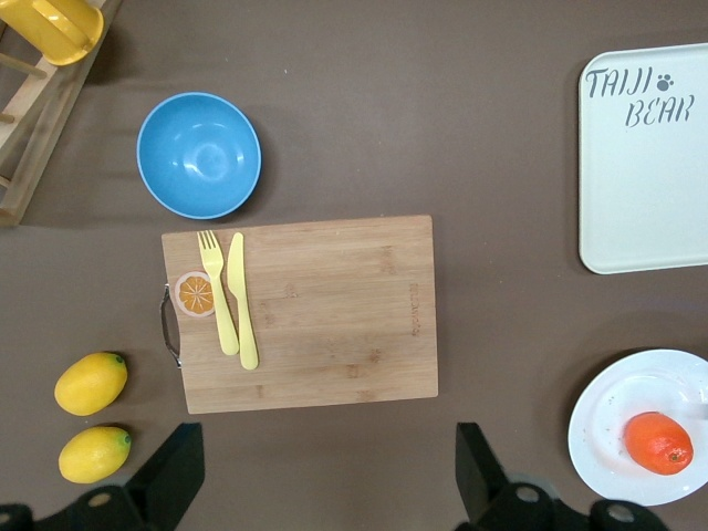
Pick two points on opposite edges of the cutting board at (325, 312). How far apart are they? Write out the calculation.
Real size ≈ 32.5 cm
Edge pixels: (177, 323), (434, 305)
Apparent size = sqrt((434 - 177)^2 + (323 - 305)^2) = 258 px
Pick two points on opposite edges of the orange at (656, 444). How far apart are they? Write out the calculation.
Real size ≈ 7.2 cm
Edge pixels: (638, 463), (677, 423)
Apparent size = sqrt((677 - 638)^2 + (463 - 423)^2) = 56 px
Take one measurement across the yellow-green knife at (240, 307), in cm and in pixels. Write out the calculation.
Real size ≈ 16.5 cm
Edge pixels: (232, 238), (248, 368)
Apparent size = sqrt((248 - 232)^2 + (368 - 238)^2) = 131 px
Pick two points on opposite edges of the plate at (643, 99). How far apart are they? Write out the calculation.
Real size ≈ 26.6 cm
Edge pixels: (643, 50), (643, 269)
Apparent size = 269 - 50 = 219 px
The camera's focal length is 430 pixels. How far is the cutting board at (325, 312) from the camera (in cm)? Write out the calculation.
Depth = focal length * real size / apparent size = 430 * 32.5 / 258 = 54.2 cm
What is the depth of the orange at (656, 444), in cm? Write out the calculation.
Depth = focal length * real size / apparent size = 430 * 7.2 / 56 = 55.3 cm
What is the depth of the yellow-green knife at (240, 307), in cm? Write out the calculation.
Depth = focal length * real size / apparent size = 430 * 16.5 / 131 = 54.2 cm
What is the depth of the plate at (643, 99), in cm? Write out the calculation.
Depth = focal length * real size / apparent size = 430 * 26.6 / 219 = 52.2 cm
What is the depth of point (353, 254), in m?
0.53
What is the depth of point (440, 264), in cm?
54.6
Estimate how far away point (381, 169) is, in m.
0.53
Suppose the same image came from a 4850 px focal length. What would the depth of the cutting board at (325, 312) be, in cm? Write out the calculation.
Depth = focal length * real size / apparent size = 4850 * 32.5 / 258 = 610.9 cm
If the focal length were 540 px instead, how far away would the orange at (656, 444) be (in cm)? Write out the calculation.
Depth = focal length * real size / apparent size = 540 * 7.2 / 56 = 69.4 cm
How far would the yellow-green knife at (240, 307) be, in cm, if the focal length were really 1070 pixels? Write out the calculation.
Depth = focal length * real size / apparent size = 1070 * 16.5 / 131 = 134.8 cm
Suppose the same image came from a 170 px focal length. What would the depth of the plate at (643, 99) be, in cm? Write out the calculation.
Depth = focal length * real size / apparent size = 170 * 26.6 / 219 = 20.6 cm
